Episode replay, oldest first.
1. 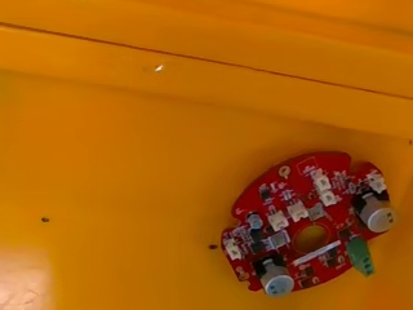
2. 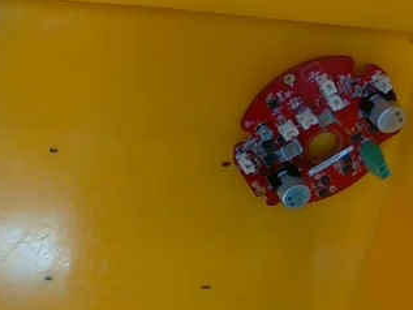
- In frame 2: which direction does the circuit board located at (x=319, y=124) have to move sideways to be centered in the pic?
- left
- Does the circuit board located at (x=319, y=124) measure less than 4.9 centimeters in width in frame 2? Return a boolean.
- false
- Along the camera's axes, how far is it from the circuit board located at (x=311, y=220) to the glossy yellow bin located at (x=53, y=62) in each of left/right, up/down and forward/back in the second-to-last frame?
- left by 12.3 centimeters, then up by 6.4 centimeters, then back by 9.1 centimeters
